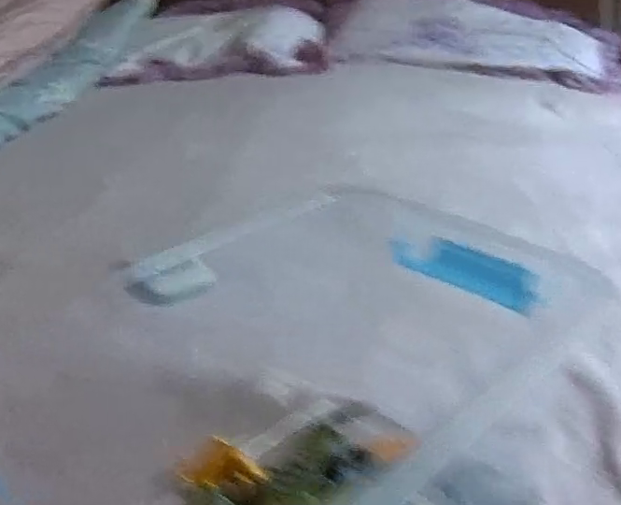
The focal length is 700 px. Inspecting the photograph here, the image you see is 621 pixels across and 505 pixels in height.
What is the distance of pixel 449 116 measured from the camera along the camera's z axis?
1171 millimetres

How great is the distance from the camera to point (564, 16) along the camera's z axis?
175.4cm

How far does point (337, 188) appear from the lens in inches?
33.03

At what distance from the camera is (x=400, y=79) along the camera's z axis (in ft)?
4.75

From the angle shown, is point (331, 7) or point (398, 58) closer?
point (398, 58)

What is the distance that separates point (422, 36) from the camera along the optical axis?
5.492 feet

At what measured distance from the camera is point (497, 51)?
1611 millimetres

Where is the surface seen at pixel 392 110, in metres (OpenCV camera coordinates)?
(0.136, -0.248, 1.203)

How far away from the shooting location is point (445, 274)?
0.41 m

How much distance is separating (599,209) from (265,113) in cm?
60.7

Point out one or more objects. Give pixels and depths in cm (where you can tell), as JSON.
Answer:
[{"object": "bed sheet", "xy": [453, 163], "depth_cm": 94.2}, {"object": "clear plastic bin", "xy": [509, 359]}]

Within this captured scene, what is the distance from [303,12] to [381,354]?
1.42 meters

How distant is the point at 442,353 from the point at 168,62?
4.121 feet

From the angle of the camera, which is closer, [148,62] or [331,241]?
[331,241]

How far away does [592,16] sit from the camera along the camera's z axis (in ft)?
5.86

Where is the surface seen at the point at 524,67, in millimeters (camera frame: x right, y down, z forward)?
(479, -442, 1542)

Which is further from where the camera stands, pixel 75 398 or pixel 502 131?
pixel 502 131

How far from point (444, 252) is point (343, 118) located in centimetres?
76.2
